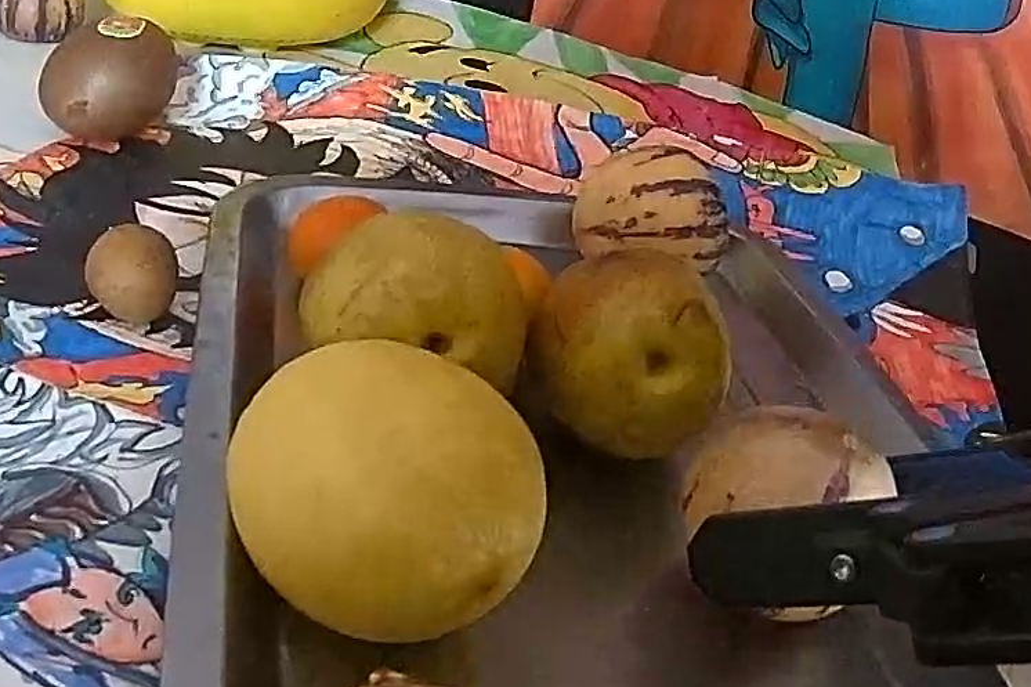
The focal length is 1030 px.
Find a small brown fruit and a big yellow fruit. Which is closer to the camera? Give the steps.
Small brown fruit: at (131, 270), depth: about 26.9 cm
Big yellow fruit: at (387, 491), depth: about 17.2 cm
Depths: 17.2 < 26.9
Closer: big yellow fruit
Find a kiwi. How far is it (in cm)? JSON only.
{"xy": [108, 76], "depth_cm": 36.7}
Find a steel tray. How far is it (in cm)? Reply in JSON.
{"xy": [675, 654], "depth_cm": 20.7}
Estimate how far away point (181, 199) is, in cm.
35.5
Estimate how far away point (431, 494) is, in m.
0.173
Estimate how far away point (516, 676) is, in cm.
19.6
